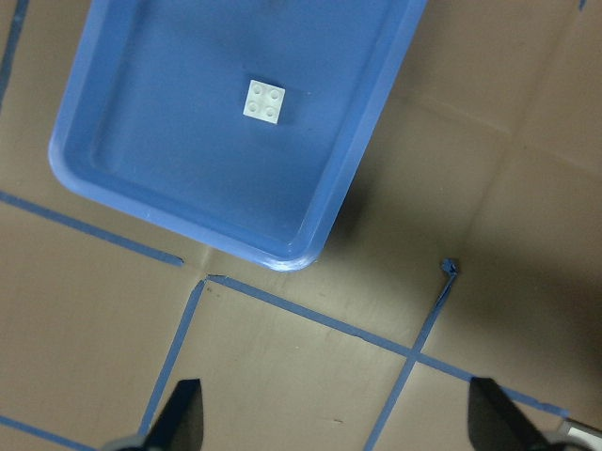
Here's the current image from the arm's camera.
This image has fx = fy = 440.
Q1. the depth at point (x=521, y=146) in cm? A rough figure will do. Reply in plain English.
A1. Around 44 cm.

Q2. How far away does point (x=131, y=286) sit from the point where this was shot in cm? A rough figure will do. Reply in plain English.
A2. It's roughly 47 cm from the lens.

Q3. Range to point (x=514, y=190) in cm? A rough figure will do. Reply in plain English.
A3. It's 45 cm away.

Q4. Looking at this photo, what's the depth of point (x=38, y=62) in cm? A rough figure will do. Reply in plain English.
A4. Looks like 43 cm.

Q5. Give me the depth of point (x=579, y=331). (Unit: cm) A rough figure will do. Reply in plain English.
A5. Point (x=579, y=331) sits about 48 cm away.

